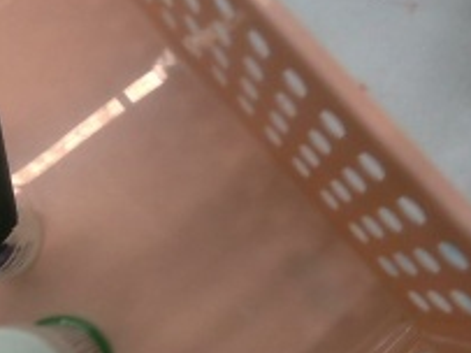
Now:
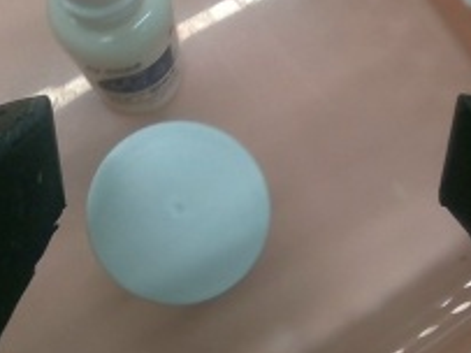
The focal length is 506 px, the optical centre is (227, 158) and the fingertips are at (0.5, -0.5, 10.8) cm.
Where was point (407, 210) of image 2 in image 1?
[254, 327]
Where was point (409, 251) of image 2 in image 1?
out of view
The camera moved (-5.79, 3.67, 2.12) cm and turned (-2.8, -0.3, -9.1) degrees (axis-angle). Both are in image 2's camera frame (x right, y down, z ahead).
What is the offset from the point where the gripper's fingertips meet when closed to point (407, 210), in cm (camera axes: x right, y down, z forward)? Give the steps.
Same point in image 1: (254, 327)
Lens distortion: small
With the camera's turn undone = (254, 327) rotated by (2.8, 0.3, 9.1) degrees = (231, 302)
Shift in x = 231 - 407 = -176 px
Pixels from centre = 231 - 227 = 4 px
Depth = (focal length × move right - pixels from centre × move ahead) / shift = (506 × (-5.79) - 4 × 2.12) / (-176) = (-2929.74 - 8.48) / (-176) = -2938.22 / (-176) = 16.7 cm
Right of the camera = (x - centre x) × depth / focal length = (407 - 227) × 16.7 / 506 = 5.9 cm
Down from the camera = (y - centre y) × depth / focal length = (210 - 158) × 16.7 / 506 = 1.7 cm
From the fingertips = (right, down, depth) - fingertips = (5.9, 1.7, 16.7) - (0.5, -0.5, 10.8) = (5.4, 2.2, 5.9) cm
Between the fingers? no
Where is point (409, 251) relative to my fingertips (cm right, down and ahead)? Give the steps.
Same point in image 1: out of view, so can't triangulate
Depth ≈ 16.3 cm
Right of the camera = (x - centre x) × depth / focal length = (409 - 227) × 16.3 / 506 = 5.9 cm
Down from the camera = (y - centre y) × depth / focal length = (251 - 158) × 16.3 / 506 = 3.0 cm
From the fingertips = (right, down, depth) - fingertips = (5.9, 3.0, 16.3) - (0.5, -0.5, 10.8) = (5.4, 3.5, 5.5) cm
Between the fingers? no
